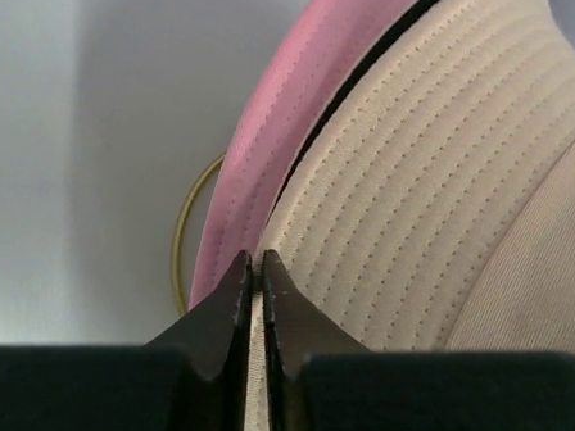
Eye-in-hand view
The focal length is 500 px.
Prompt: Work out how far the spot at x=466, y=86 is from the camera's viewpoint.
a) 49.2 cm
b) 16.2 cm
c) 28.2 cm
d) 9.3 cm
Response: b

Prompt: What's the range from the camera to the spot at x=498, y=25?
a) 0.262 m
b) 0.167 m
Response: b

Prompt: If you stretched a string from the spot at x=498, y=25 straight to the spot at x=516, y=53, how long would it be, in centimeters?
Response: 1.1 cm

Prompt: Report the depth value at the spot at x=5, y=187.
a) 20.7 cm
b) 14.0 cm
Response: a

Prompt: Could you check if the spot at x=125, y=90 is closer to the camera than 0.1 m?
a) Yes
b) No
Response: b

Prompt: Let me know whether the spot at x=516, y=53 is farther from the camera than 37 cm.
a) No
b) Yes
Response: a

